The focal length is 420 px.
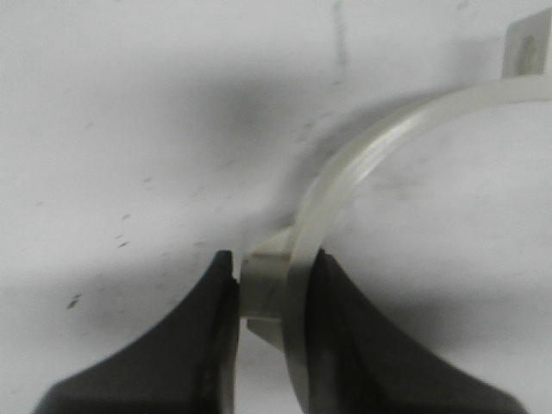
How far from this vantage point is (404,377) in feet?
0.22

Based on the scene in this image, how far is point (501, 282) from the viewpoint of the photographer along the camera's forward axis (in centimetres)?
15.6

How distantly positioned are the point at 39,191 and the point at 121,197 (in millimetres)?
27

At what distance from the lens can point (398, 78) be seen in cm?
14.6

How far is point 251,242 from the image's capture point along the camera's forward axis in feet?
0.49

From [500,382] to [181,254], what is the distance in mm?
128

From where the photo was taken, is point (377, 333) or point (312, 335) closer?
point (377, 333)

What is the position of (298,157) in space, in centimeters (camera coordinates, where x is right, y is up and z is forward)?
(0.8, 1.1, 14.7)

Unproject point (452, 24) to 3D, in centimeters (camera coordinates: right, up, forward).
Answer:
(6.0, 5.5, 14.5)

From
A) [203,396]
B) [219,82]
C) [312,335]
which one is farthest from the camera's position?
[219,82]

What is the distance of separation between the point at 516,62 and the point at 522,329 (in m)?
0.10

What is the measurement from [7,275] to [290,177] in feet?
0.34

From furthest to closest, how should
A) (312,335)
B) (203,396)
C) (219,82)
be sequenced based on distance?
(219,82) > (312,335) > (203,396)

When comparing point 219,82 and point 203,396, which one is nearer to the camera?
point 203,396

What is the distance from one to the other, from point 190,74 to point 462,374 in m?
0.12

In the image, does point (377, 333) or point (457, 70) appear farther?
point (457, 70)

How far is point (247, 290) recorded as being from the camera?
119mm

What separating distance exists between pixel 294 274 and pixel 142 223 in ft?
0.19

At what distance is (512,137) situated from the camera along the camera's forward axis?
150 millimetres

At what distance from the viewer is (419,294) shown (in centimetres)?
15.6

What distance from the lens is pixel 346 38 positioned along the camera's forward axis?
0.470ft

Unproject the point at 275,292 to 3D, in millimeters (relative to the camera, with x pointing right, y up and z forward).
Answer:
(0, -30, 120)

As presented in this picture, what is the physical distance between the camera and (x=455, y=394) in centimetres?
6.2
